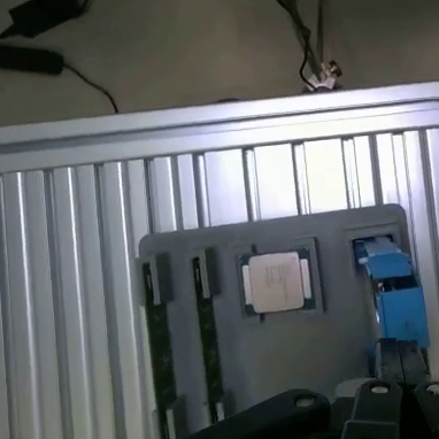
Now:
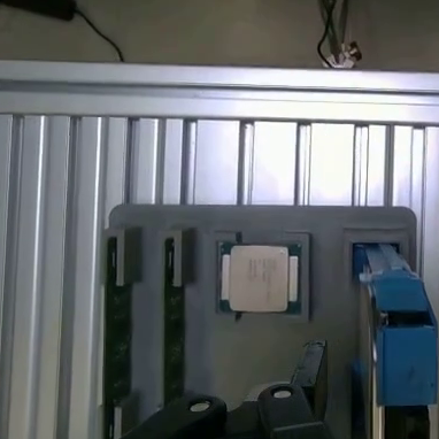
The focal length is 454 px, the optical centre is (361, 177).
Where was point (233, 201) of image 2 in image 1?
[245, 219]
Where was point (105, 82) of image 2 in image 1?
[119, 130]
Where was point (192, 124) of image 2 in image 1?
[200, 157]
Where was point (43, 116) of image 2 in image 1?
[69, 168]
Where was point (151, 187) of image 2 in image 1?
[171, 217]
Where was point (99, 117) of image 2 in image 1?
[118, 162]
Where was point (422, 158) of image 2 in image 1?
[403, 159]
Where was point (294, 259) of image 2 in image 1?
[304, 261]
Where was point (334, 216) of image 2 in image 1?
[334, 220]
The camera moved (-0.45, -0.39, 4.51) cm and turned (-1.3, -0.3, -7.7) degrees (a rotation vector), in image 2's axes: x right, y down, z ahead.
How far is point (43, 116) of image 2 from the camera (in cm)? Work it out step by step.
Same point in image 1: (69, 168)
Lens distortion: too large to triangulate
Depth by eye ≈ 30.9 cm
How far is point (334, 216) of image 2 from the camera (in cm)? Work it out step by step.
Same point in image 1: (334, 220)
Lens distortion: small
With the camera's turn undone = (334, 220) rotated by (1.3, 0.3, 7.7) degrees = (332, 206)
Parallax in y = 206 − 216 = -10 px
Pixels from centre = 206 − 177 = 29 px
Depth = (focal length × move down − pixels from centre × move ahead) ÷ parallax = (454 × (-0.39) − 29 × 4.51) ÷ (-10) = (-177.06 − 130.79) ÷ (-10) = -307.85 ÷ (-10) = 30.8 cm
